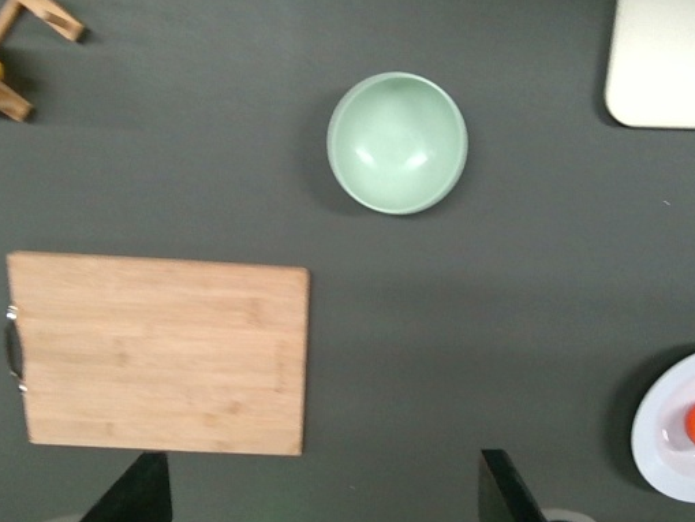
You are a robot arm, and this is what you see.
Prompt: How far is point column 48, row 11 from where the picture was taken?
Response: 51.1 cm

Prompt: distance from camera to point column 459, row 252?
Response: 61.1 cm

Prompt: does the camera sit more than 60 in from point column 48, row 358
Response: Nope

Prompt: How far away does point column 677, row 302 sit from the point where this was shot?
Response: 62.9 cm

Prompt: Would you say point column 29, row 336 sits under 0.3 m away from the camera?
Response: Nope

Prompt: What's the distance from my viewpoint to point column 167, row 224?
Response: 60.0 cm

